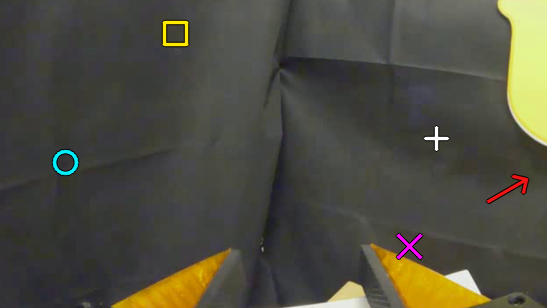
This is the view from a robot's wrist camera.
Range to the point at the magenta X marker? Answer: Approximately 58.0 cm
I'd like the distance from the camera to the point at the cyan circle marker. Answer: Approximately 44.3 cm
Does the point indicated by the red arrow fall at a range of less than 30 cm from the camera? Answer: No
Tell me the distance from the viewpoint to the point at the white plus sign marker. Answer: Approximately 49.2 cm
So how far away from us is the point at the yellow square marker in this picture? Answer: Approximately 49.4 cm
